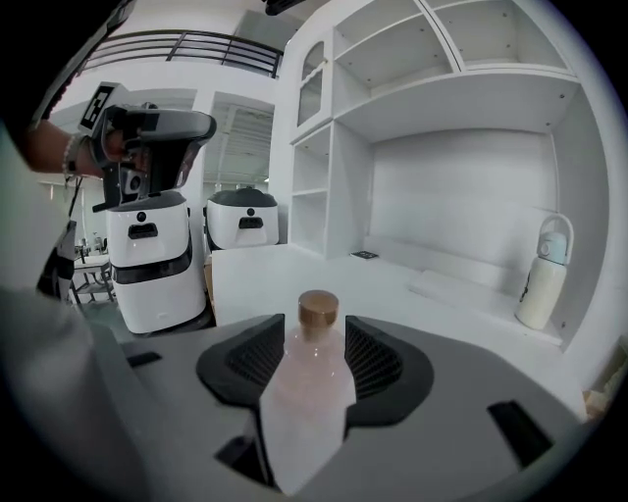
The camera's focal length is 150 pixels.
[request] What is the distance between the camera and the spot at (408, 225)? Tell me briefly.
[reply] Close to 19.9in.
[request] Can you tell me which is farther away, the spot at (185, 166) or the spot at (428, 170)? Answer in a sentence.
[reply] That would be the spot at (428, 170).
[request] What distance is the spot at (335, 250) from the camera at? Tell me briefly.
[reply] Around 21.8in.
[request] Which one is closer up, the spot at (199, 238) or the spot at (365, 308)? Tell me briefly.
[reply] Looks like the spot at (365, 308).
[request] How far from the spot at (408, 225) is the spot at (199, 238)? Tell me briefly.
[reply] roughly 68.5in
[request] What's the range from the camera to the spot at (279, 170)? Tell me briefly.
[reply] Estimated at 53.5in.
